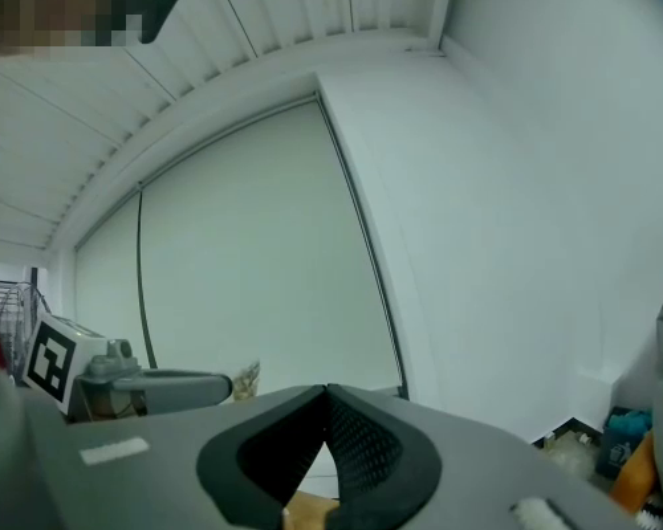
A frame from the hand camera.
Operator: i need the depth for pixel (321,118)
Robot: approximately 1.23 m
Operator: Estimate the distance between the camera and pixel (251,263).
Robot: approximately 1.10 m
Operator: camera to pixel (329,249) distance pls
Robot: approximately 1.05 m
Operator: What's the depth to pixel (238,171)?
Robot: approximately 1.24 m
Operator: how far away is pixel (227,151) from the camera in this shot
Robot: approximately 1.30 m
